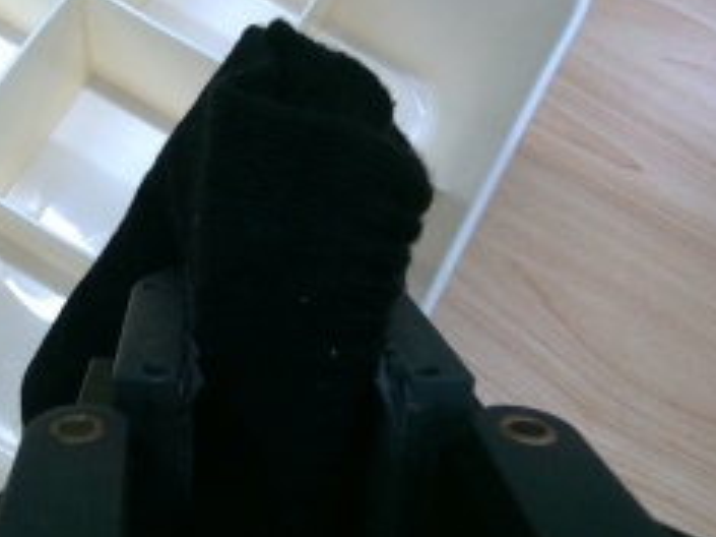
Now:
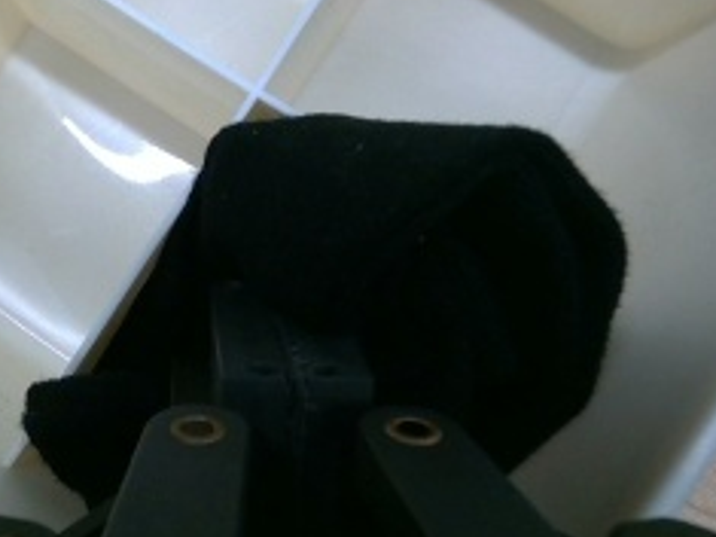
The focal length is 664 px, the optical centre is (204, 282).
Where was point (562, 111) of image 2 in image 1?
hidden
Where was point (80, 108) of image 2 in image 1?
[16, 273]
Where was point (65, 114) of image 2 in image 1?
[7, 277]
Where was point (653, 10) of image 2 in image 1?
hidden
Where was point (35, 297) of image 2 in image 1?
out of view
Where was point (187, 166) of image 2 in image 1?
hidden
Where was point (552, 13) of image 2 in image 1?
hidden
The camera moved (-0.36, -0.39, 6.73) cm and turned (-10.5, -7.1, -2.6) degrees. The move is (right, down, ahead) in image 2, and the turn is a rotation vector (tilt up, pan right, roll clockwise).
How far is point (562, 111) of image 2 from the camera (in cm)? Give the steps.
In image 1: hidden, so can't triangulate
Estimated depth ≈ 13.8 cm
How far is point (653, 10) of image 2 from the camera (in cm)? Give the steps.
In image 1: hidden, so can't triangulate
Estimated depth ≈ 12.2 cm
